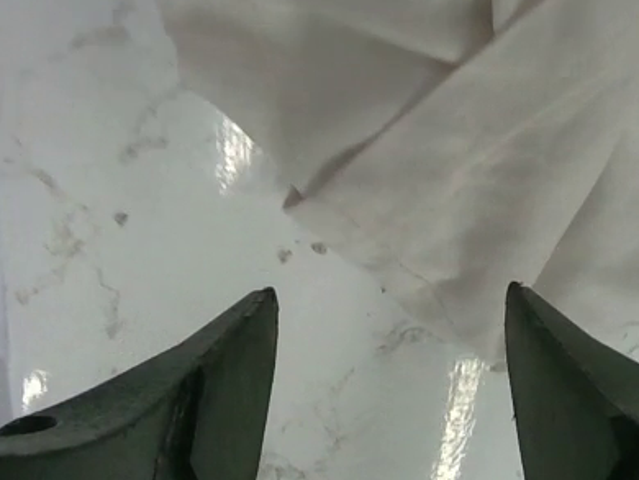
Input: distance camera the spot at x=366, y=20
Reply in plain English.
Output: 179 millimeters, roughly.
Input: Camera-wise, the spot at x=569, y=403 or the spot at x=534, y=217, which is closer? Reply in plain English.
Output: The spot at x=569, y=403 is closest.
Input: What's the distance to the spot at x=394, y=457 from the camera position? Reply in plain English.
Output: Roughly 265 millimeters.
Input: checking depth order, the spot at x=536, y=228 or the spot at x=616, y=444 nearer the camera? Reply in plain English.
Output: Pretty sure it's the spot at x=616, y=444.
